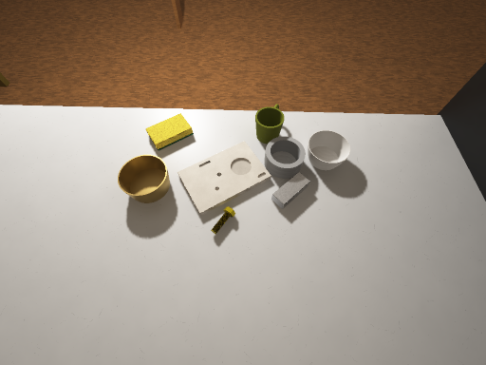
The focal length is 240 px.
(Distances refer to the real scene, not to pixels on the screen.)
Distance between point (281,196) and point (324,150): 20.4 centimeters
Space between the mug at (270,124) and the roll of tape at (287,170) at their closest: 1.5 centimeters
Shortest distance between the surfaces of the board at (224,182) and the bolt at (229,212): 1.6 centimeters
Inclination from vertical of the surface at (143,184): 90 degrees
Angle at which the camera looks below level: 60 degrees
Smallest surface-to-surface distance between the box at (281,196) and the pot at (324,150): 4.9 centimeters
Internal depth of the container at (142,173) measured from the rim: 4.8 centimeters
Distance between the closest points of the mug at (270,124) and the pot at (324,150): 7.8 centimeters
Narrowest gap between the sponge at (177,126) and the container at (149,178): 5.7 centimeters
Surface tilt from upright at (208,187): 90 degrees
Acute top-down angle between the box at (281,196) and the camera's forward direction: 48 degrees
